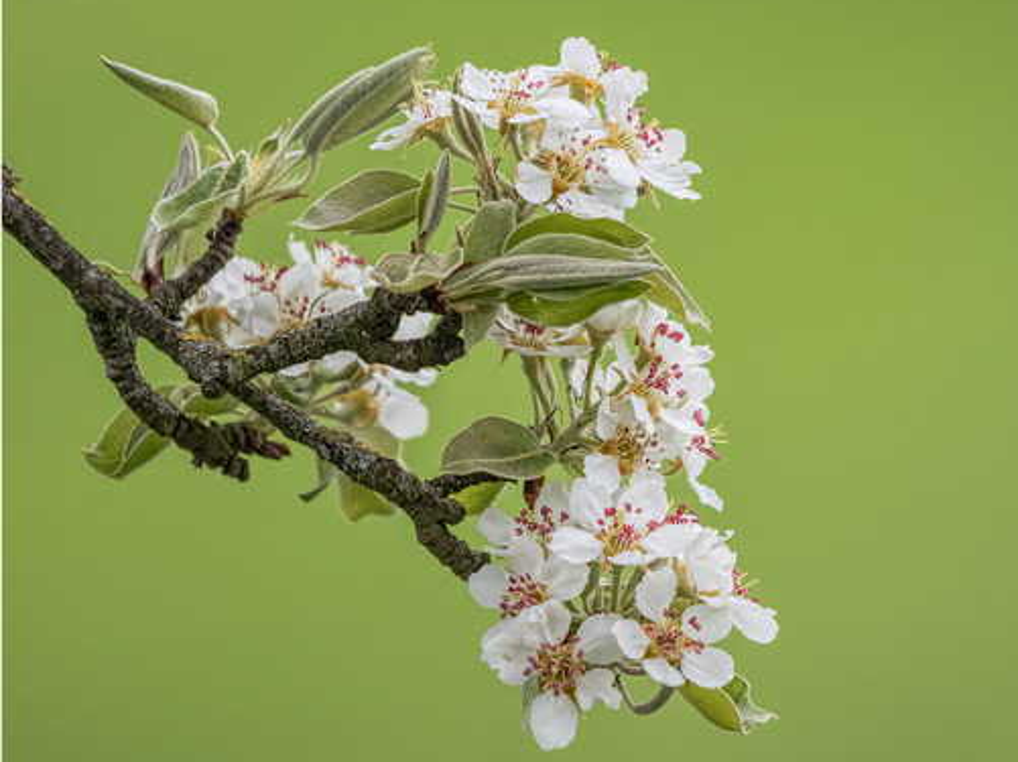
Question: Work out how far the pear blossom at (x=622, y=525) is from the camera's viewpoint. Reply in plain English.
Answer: The camera is separated from the pear blossom at (x=622, y=525) by 16.0 inches.

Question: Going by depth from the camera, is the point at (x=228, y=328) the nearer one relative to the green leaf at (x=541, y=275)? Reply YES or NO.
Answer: NO.

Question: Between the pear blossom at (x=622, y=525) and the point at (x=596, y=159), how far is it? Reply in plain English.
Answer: As the crow flies, the point at (x=596, y=159) to the pear blossom at (x=622, y=525) is 3.0 inches.

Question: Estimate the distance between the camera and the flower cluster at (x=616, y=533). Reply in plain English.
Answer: From the viewpoint of this photo, the flower cluster at (x=616, y=533) is 15.9 inches away.

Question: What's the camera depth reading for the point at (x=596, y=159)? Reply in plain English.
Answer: The point at (x=596, y=159) lies at roughly 16.1 inches from the camera.

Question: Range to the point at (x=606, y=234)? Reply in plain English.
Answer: The z-distance from the camera to the point at (x=606, y=234) is 16.2 inches.

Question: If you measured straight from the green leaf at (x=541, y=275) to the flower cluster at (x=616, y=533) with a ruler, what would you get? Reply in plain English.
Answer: The estimated distance from the flower cluster at (x=616, y=533) to the green leaf at (x=541, y=275) is 2.2 inches.

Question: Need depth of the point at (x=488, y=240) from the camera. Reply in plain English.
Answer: The estimated depth of the point at (x=488, y=240) from the camera is 16.0 inches.

